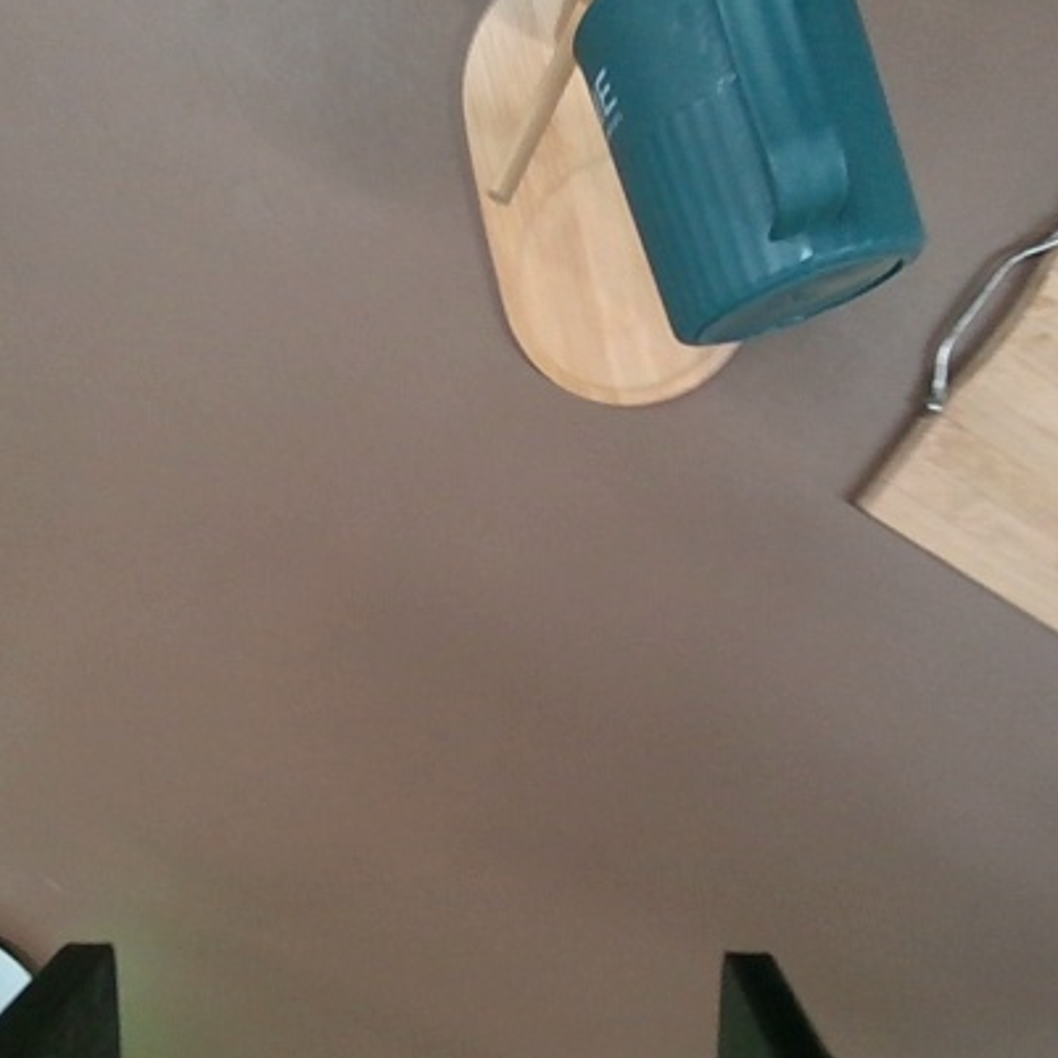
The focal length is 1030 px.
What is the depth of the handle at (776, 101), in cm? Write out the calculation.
Physical span: about 1.9 cm
Opposite edges: (748, 108), (825, 90)
Span in pixels = sqrt((825 - 748)^2 + (108 - 90)^2) = 79 px
Depth = focal length * physical span / span in pixels = 1030 * 1.9 / 79 = 24.8 cm
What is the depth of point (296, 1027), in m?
0.739
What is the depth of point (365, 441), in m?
0.576
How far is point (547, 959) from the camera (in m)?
0.717
